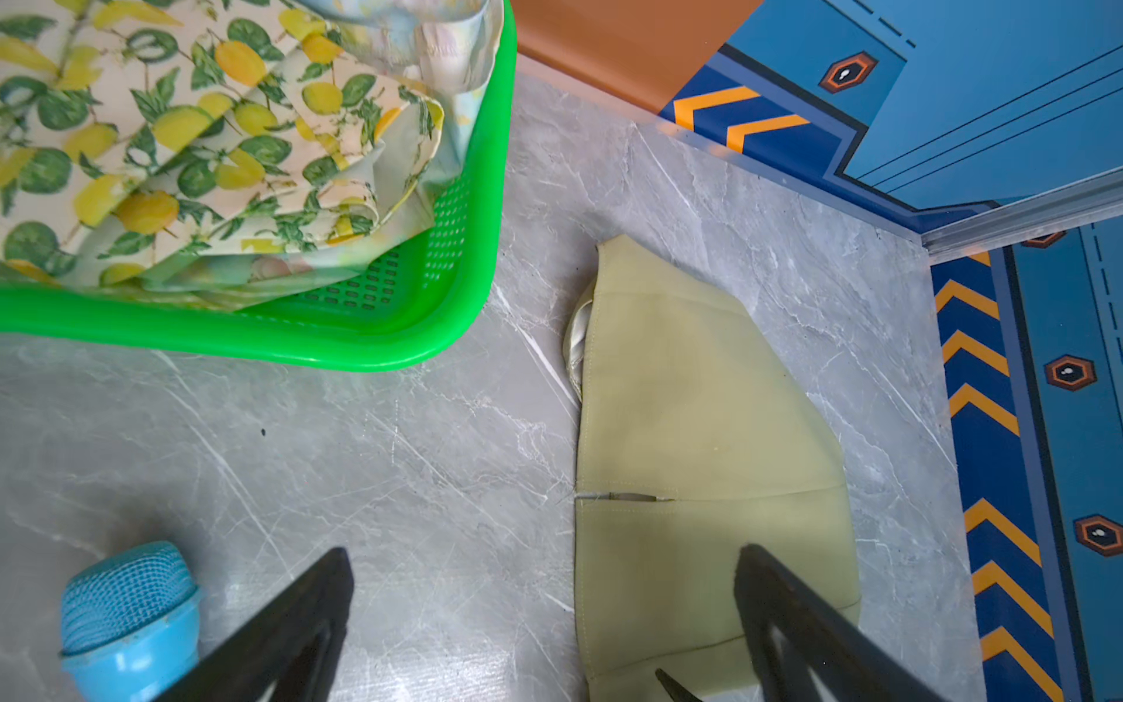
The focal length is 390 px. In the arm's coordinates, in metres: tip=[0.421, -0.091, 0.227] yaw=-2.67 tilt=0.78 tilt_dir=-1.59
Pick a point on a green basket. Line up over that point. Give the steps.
Green basket: pixel (388, 317)
Spot straight below the gripper: (425, 478)
Offset right in the image ~ -0.033 m
Offset up in the image ~ 0.104 m
Image right, in the arm's axes = (cos(yaw), sin(yaw)) = (cos(-2.67), sin(-2.67)) = (-0.891, -0.454)
Image up, in the arm's axes = (-sin(yaw), cos(yaw)) = (0.454, -0.891)
Move = offset right * image right + offset up * image up = -0.033 * (-0.891, -0.454) + 0.104 * (0.454, -0.891) = (0.077, -0.078) m
Goal = tip + move = (0.421, -0.091) + (0.077, -0.078) = (0.498, -0.169) m
Length of the move = sqrt(0.077**2 + (-0.078)**2) = 0.110 m
Already lined up (within 0.02 m)? 0.110 >= 0.02, so no
